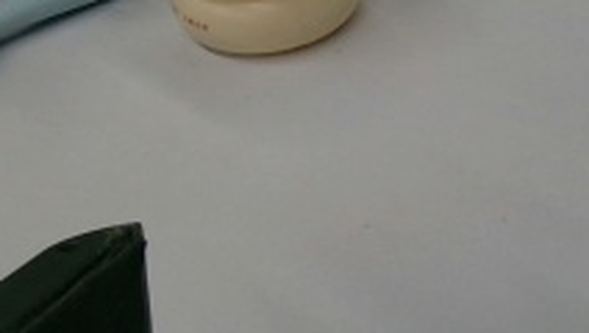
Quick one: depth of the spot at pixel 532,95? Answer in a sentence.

The spot at pixel 532,95 sits about 0.263 m away.

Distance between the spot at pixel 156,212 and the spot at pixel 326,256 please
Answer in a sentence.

My estimate is 0.075 m.

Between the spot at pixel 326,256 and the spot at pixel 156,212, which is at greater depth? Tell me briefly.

Looks like the spot at pixel 156,212.

